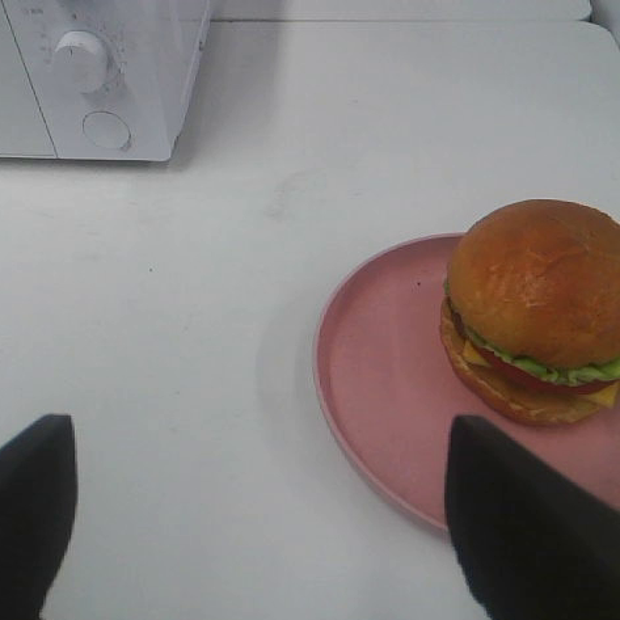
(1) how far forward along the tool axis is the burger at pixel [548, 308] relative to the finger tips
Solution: 19.2 cm
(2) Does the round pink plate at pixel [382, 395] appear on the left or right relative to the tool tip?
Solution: right
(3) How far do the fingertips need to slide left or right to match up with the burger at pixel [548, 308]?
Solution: 14.3 cm right
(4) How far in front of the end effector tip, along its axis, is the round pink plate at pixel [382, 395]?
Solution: 24.0 cm
